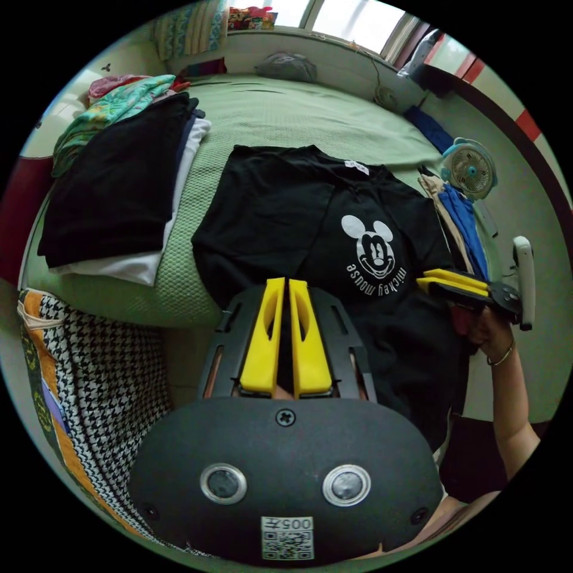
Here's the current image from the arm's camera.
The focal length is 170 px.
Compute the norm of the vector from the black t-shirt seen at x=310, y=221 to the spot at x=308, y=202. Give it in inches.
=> 1.6 inches.
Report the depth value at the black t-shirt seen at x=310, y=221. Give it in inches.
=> 10.5 inches.
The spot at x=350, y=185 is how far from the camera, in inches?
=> 11.9 inches.
